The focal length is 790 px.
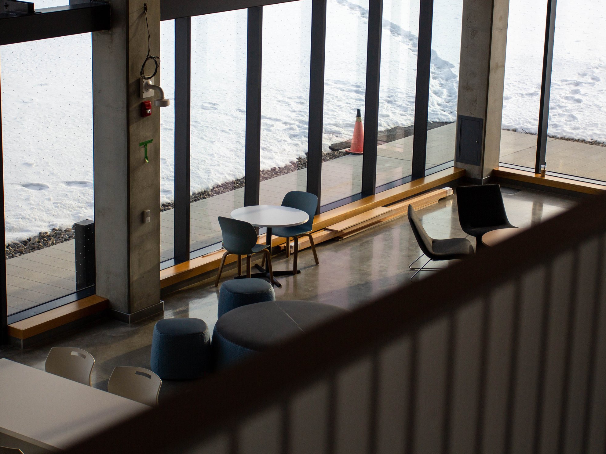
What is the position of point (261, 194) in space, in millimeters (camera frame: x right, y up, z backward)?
(-515, 401, -9810)

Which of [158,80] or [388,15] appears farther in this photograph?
[388,15]

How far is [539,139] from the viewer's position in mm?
12707

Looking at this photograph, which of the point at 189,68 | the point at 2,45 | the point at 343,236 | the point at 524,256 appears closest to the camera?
the point at 524,256

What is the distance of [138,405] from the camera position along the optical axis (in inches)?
189

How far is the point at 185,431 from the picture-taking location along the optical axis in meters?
0.72

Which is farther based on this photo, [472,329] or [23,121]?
[23,121]

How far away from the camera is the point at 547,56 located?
12285mm

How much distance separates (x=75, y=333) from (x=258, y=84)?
358 cm

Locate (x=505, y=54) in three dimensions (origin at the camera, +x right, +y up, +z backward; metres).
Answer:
(3.21, 2.75, -12.64)

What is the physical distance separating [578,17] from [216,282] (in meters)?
7.30

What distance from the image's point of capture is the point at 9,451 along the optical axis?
13.4 feet

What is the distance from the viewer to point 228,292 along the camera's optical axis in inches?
276

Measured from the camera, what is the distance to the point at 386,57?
11.3 m

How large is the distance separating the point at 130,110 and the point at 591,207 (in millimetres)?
6157

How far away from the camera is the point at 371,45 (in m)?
10.8

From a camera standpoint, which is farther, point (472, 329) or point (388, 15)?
point (388, 15)

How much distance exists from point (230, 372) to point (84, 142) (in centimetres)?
700

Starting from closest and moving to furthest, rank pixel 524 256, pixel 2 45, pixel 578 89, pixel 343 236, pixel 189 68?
pixel 524 256, pixel 2 45, pixel 189 68, pixel 343 236, pixel 578 89

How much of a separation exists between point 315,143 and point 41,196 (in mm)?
4133

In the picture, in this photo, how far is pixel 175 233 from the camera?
8.65m

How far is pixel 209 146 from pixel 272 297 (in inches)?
94.0

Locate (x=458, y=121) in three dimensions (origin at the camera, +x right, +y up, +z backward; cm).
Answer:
(251, 171, -1282)
